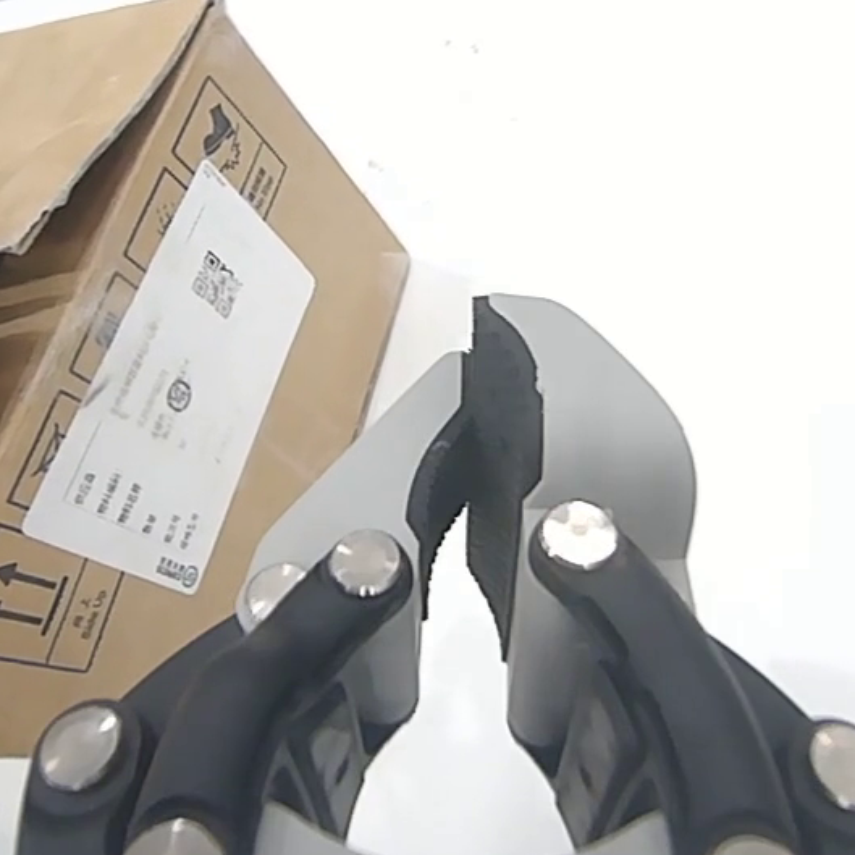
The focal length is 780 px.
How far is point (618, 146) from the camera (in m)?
0.377
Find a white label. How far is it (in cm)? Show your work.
Position in the image: (172, 379)
Opposite edges: (106, 564), (255, 208)
Size in pixels = sqrt((255 - 106)^2 + (564 - 208)^2) = 386 px
True size ≈ 13.0 cm
Depth = focal length * true size / size in pixels = 780 * 13.0 / 386 = 26.3 cm
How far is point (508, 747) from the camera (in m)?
0.266
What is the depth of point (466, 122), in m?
0.421
